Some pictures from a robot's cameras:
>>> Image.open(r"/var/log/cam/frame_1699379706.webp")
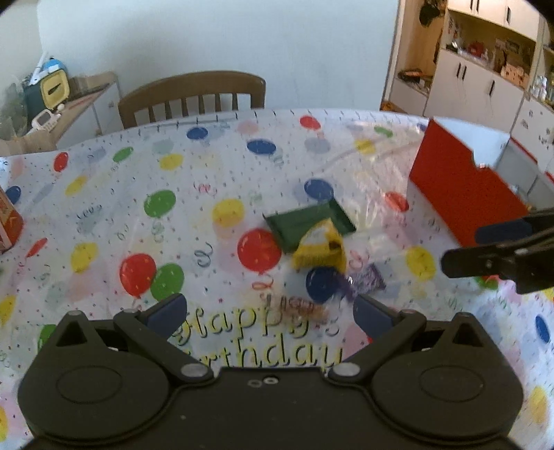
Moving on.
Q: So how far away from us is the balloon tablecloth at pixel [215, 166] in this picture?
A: 34.5 cm
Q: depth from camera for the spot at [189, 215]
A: 28.2 cm
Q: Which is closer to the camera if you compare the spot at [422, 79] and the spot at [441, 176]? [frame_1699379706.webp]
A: The spot at [441, 176]
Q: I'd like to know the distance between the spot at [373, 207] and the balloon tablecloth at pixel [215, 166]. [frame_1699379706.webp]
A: 21.8 cm
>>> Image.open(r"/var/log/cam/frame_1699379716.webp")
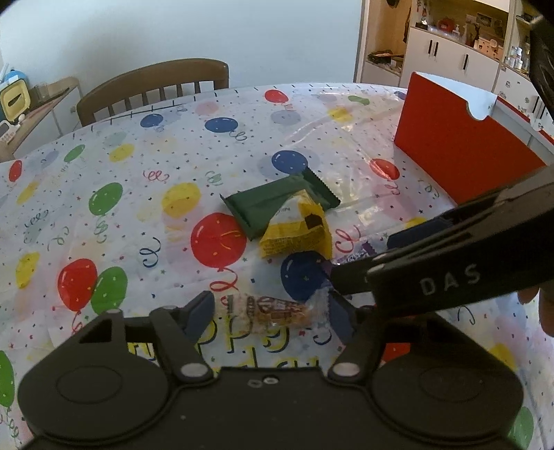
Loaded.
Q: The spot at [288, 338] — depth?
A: 14.6 cm
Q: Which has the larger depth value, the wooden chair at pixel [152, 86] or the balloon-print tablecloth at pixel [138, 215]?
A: The wooden chair
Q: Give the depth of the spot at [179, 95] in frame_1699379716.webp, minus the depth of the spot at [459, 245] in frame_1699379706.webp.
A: 37.1 cm
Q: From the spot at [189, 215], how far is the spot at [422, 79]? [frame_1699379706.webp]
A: 280.8 cm
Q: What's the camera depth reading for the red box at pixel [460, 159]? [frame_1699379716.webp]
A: 20.9 cm
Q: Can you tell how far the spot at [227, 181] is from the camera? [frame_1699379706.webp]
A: 32.3 cm
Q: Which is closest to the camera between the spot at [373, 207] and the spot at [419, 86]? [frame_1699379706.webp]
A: The spot at [373, 207]
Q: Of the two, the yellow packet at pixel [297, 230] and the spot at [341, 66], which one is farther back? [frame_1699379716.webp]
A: The spot at [341, 66]
